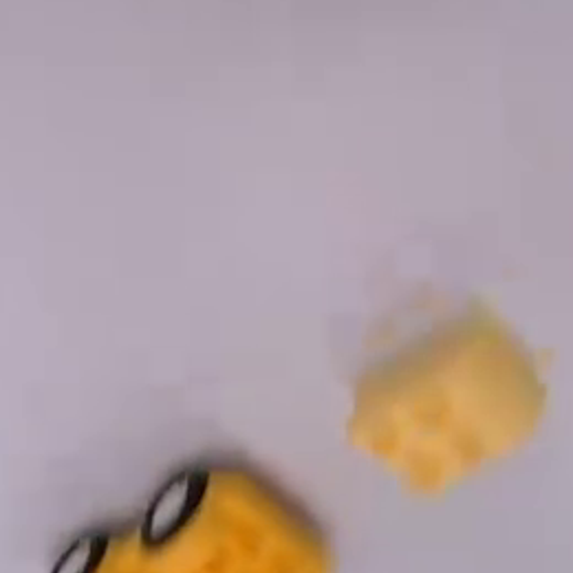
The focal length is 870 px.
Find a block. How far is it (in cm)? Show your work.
Position in the image: (450, 399)
Edges: (364, 451), (528, 355)
Apparent size = sqrt((528 - 364)^2 + (451 - 355)^2) = 190 px
True size ≈ 5.4 cm
Distance from the camera = focal length * true size / apparent size = 870 * 5.4 / 190 = 24.7 cm
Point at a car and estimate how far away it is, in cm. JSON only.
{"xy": [228, 552], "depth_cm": 26.5}
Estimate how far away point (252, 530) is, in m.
0.262
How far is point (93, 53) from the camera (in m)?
0.221
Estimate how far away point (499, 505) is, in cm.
27.6
